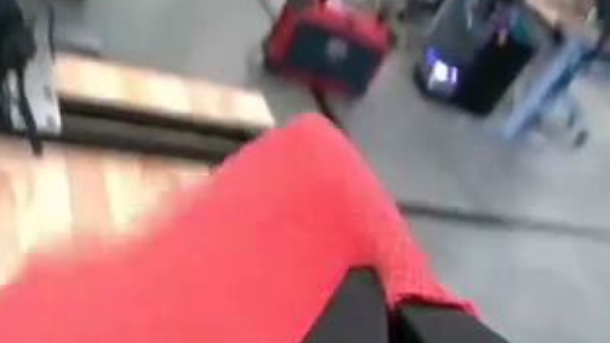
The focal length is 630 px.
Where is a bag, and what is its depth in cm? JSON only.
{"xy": [324, 45], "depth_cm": 270.6}
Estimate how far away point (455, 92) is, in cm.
347.6
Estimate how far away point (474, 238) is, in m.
2.57
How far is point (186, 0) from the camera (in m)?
3.00
